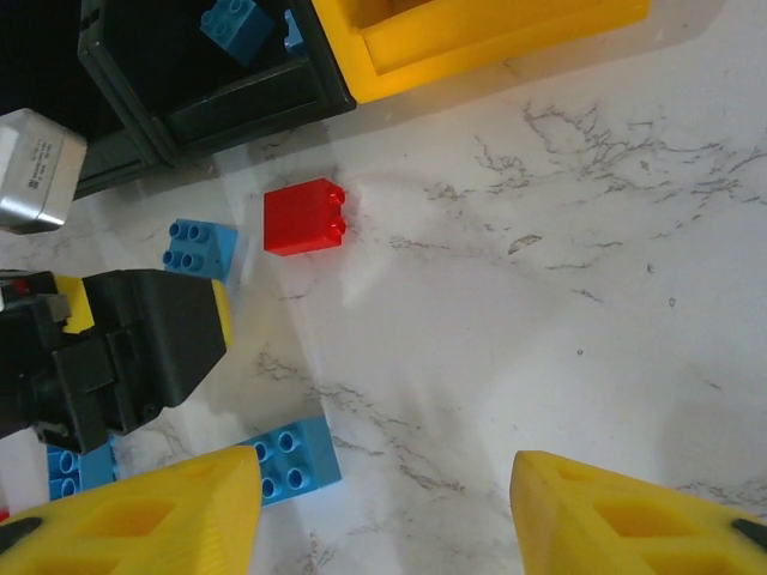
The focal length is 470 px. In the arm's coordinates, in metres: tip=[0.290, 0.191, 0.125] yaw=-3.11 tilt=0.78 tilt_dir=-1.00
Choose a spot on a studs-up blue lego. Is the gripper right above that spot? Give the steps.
Studs-up blue lego: pixel (235, 24)
Where the gripper would land: (511, 434)
Offset right in the picture ≈ -0.136 m
Offset up in the picture ≈ 0.222 m
Picture right, in the arm's axes = (cos(yaw), sin(yaw)) = (cos(-3.11), sin(-3.11)) = (-1.000, -0.032)
Picture up, in the arm's axes = (-sin(yaw), cos(yaw)) = (0.032, -1.000)
Move = offset right × picture right + offset up × picture up = -0.136 × (-1.000, -0.032) + 0.222 × (0.032, -1.000) = (0.143, -0.218) m
Target = tip + move = (0.290, 0.191) + (0.143, -0.218) = (0.433, -0.027) m
Distance to move = √(0.143² + (-0.218)²) = 0.261 m
Lined up (within 0.02 m)? 0.261 ≥ 0.02, so no
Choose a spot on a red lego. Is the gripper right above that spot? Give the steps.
Red lego: pixel (305, 222)
Where the gripper would land: (511, 434)
Offset right in the picture ≈ -0.092 m
Offset up in the picture ≈ 0.099 m
Picture right, in the arm's axes = (cos(yaw), sin(yaw)) = (cos(-3.11), sin(-3.11)) = (-1.000, -0.032)
Picture up, in the arm's axes = (-sin(yaw), cos(yaw)) = (0.032, -1.000)
Move = offset right × picture right + offset up × picture up = -0.092 × (-1.000, -0.032) + 0.099 × (0.032, -1.000) = (0.095, -0.096) m
Target = tip + move = (0.290, 0.191) + (0.095, -0.096) = (0.385, 0.095) m
Distance to move = √(0.095² + (-0.096)²) = 0.135 m
Lined up (within 0.02 m)? 0.135 ≥ 0.02, so no
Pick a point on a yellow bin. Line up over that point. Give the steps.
Yellow bin: pixel (396, 47)
Where the gripper would land: (511, 434)
Offset right in the picture ≈ -0.028 m
Offset up in the picture ≈ 0.157 m
Picture right, in the arm's axes = (cos(yaw), sin(yaw)) = (cos(-3.11), sin(-3.11)) = (-1.000, -0.032)
Picture up, in the arm's axes = (-sin(yaw), cos(yaw)) = (0.032, -1.000)
Move = offset right × picture right + offset up × picture up = -0.028 × (-1.000, -0.032) + 0.157 × (0.032, -1.000) = (0.033, -0.156) m
Target = tip + move = (0.290, 0.191) + (0.033, -0.156) = (0.323, 0.035) m
Distance to move = √(0.033² + (-0.156)²) = 0.159 m
Lined up to begin with (within 0.02 m)? 0.159 ≥ 0.02, so no
